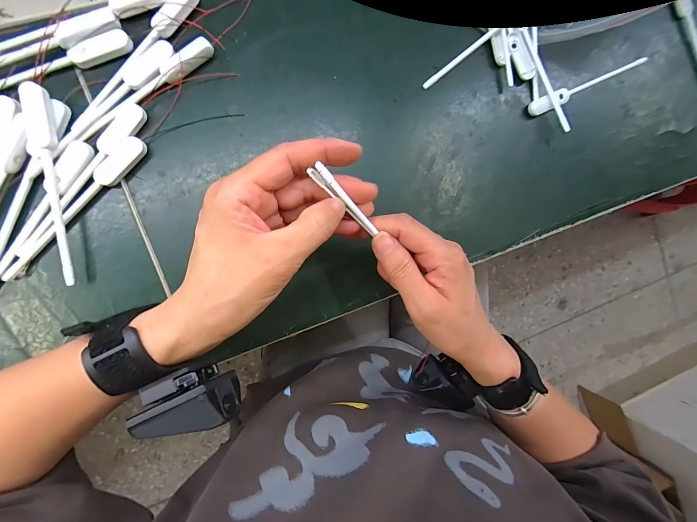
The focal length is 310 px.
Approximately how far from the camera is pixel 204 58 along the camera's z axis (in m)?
0.255

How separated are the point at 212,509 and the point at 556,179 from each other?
396 mm

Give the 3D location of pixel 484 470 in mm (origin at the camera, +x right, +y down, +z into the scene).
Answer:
(100, 155, 230)

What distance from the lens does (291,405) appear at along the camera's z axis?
0.293 meters

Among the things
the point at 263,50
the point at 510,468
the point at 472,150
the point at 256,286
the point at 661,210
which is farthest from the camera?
the point at 661,210

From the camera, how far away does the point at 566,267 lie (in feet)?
3.701

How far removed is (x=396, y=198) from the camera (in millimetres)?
296

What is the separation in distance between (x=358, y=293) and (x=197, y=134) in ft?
0.639

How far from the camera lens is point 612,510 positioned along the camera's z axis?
0.762 ft

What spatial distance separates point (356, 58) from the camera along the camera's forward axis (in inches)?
10.94

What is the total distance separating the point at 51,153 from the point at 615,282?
5.043 ft

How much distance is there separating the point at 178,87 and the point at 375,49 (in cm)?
17.1

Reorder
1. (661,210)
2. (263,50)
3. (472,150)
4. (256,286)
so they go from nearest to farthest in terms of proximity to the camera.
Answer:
(256,286), (263,50), (472,150), (661,210)

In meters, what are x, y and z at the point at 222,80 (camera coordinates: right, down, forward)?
(-0.106, -0.152, 0.262)

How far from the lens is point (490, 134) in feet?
0.983

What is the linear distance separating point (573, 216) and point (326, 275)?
0.834 ft

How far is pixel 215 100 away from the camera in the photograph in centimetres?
26.3

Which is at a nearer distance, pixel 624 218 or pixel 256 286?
pixel 256 286

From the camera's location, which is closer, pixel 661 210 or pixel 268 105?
pixel 268 105

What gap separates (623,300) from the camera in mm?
1164

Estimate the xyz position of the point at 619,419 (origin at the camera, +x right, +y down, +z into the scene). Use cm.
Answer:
(91.1, 53.5, 105.3)

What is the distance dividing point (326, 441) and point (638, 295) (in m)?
1.436
